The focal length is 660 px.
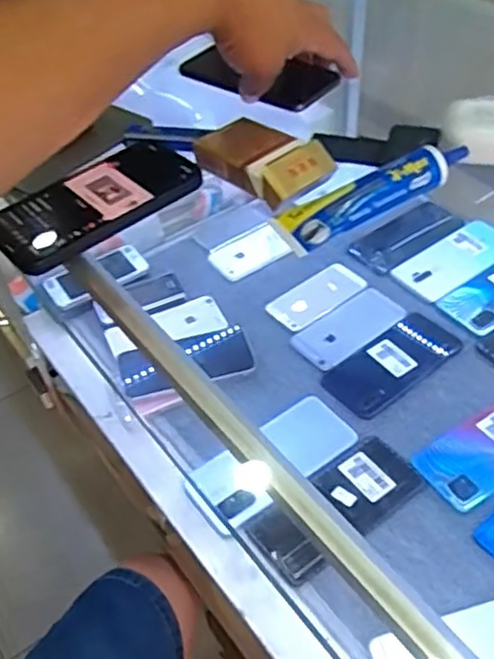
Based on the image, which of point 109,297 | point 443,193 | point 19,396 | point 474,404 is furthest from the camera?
point 19,396

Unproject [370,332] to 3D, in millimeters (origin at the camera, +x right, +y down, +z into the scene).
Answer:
(139, 3, 738)

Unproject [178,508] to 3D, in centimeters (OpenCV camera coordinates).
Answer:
(-6.5, 17.0, 62.3)

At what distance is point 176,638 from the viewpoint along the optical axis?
0.666 m

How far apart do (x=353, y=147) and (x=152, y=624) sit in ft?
1.632

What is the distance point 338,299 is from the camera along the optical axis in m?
0.781

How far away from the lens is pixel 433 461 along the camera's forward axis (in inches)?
24.29

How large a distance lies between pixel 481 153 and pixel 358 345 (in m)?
0.293

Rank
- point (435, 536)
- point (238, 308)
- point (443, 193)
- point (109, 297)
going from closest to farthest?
point (109, 297) < point (435, 536) < point (238, 308) < point (443, 193)

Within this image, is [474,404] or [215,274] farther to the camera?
[215,274]

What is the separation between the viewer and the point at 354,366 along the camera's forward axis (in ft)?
2.337

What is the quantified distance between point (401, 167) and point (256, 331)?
34.5 centimetres

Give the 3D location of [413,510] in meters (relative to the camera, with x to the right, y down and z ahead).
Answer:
(0.151, 0.163, 0.585)

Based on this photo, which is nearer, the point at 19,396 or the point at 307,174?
the point at 307,174

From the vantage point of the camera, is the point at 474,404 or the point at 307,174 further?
the point at 474,404

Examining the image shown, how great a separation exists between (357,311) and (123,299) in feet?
1.303

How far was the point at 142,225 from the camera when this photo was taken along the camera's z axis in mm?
901

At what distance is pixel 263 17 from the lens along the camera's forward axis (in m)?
0.472

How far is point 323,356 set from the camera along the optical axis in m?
0.722

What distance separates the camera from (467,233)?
0.837 m

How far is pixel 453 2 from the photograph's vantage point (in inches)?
36.54

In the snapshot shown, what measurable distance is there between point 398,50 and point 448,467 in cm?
64.5

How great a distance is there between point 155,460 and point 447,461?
284 millimetres
